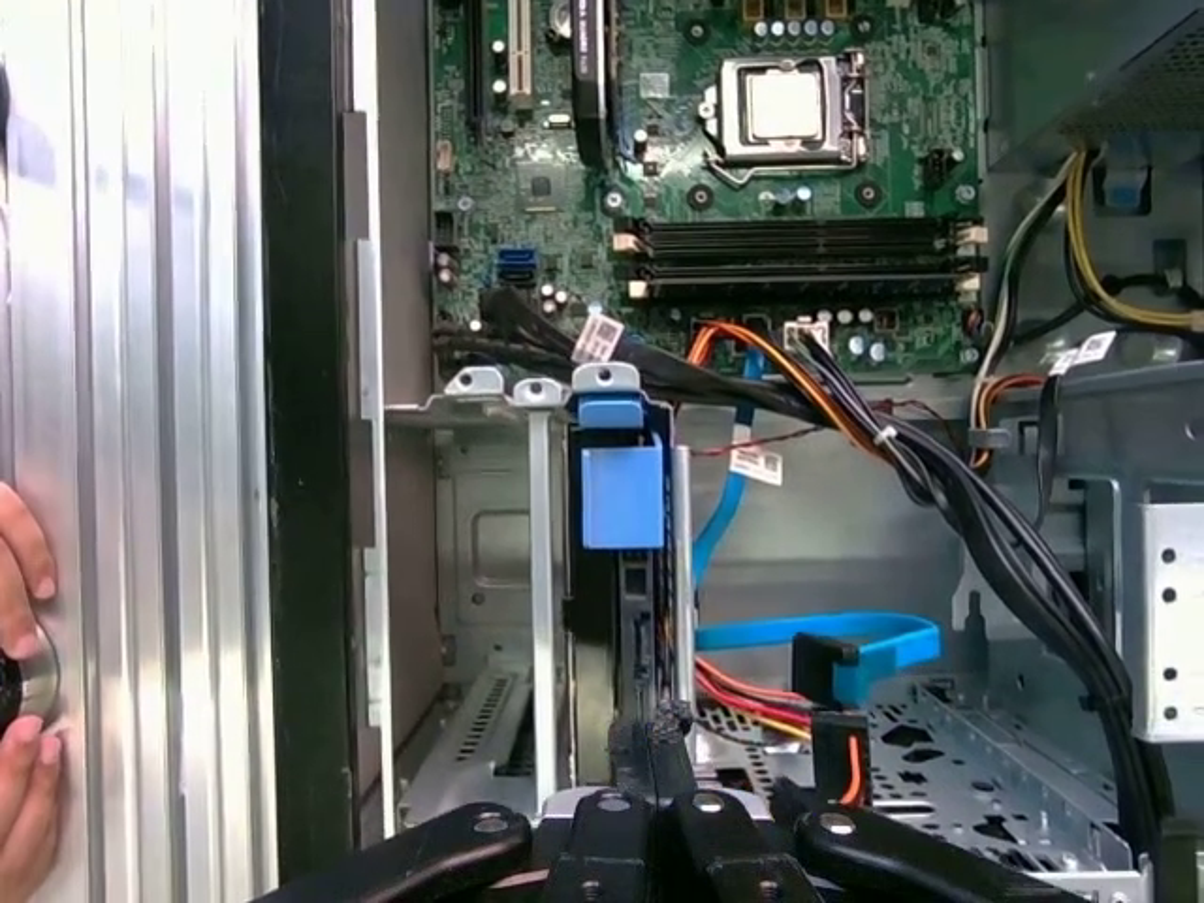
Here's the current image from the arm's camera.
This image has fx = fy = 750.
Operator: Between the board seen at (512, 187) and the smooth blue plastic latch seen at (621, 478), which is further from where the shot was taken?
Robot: The board is the farther one.
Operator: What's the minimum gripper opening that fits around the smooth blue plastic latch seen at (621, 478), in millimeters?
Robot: Roughly 21 millimeters.
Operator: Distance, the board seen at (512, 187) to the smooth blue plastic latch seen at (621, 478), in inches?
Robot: That's roughly 7.6 inches.
